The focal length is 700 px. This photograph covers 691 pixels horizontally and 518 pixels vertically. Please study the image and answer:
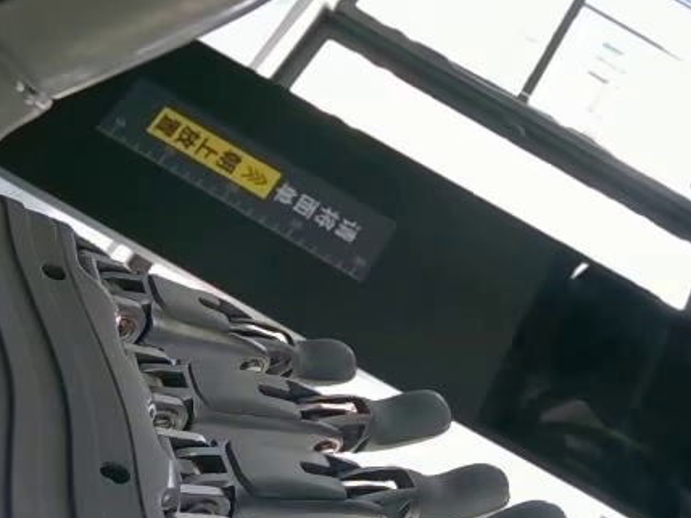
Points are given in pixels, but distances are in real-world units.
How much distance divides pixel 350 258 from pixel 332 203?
0.04 m

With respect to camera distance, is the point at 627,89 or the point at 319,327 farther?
the point at 627,89

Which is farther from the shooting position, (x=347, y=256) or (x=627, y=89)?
(x=627, y=89)

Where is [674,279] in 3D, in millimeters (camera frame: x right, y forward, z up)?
(1243, 2506, -76)

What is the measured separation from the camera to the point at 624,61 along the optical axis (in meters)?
2.83

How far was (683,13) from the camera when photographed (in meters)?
2.88

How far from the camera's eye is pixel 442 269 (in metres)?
0.43

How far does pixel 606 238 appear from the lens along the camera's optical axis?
2574mm

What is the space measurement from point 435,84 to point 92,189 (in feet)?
8.25

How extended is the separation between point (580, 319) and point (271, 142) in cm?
22.7

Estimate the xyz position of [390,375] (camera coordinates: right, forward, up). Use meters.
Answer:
(0.028, 0.416, -0.070)

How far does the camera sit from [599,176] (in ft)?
8.62

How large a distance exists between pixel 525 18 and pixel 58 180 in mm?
2822

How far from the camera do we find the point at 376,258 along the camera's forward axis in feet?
1.43

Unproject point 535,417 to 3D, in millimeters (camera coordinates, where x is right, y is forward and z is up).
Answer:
(114, 406, -95)

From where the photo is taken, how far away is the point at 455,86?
2.81 metres

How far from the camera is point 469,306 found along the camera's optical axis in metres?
0.43

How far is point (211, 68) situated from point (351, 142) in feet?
0.34

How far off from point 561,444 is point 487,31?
2755 millimetres

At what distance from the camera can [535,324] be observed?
0.42 m
